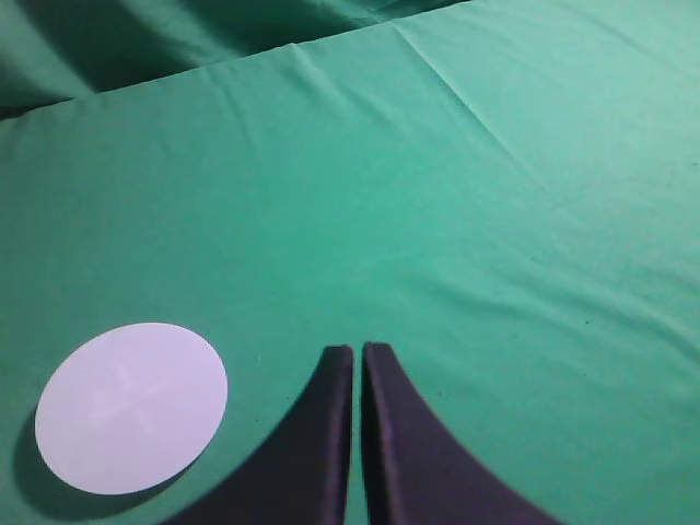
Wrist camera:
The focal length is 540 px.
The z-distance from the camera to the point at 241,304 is 0.412 m.
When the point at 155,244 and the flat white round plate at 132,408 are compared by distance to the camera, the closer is the flat white round plate at 132,408.
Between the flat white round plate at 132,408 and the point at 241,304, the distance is 0.102 m.
